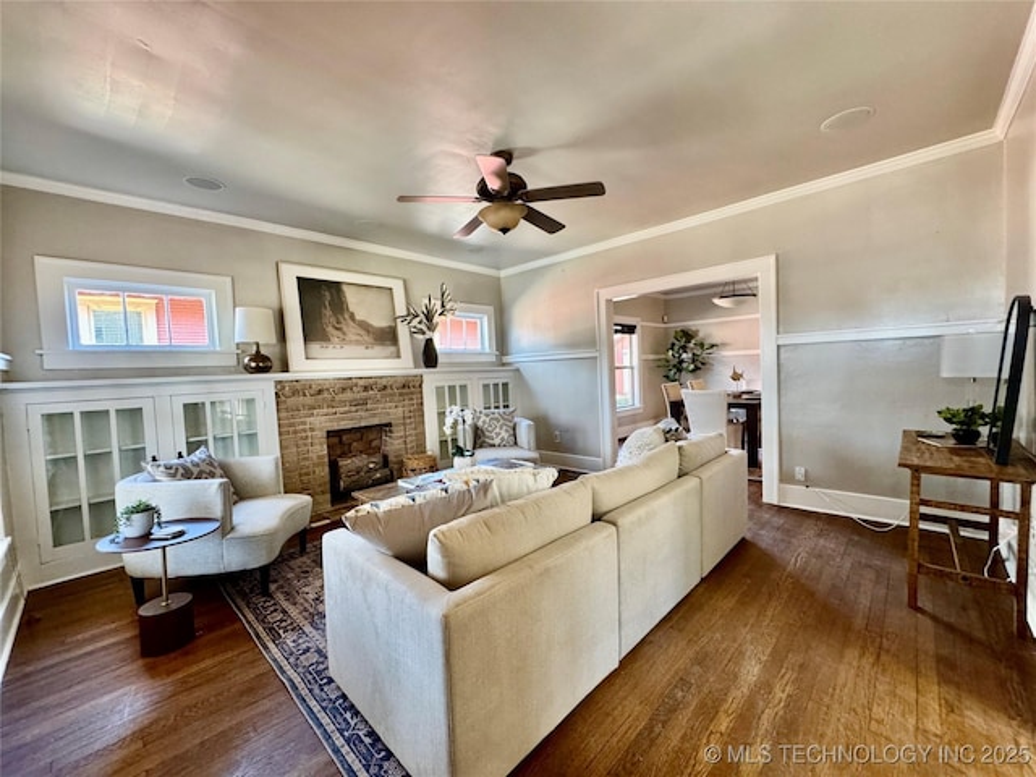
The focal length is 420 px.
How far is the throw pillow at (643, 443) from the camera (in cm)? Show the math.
Opposite edges: (616, 462), (663, 433)
Physical span ≈ 36.1 cm
Span in pixels = √((663 - 616)² + (462 - 433)²) = 55 px
Depth = focal length × physical span / span in pixels = 420 × 36.1 / 55 = 275.7 cm
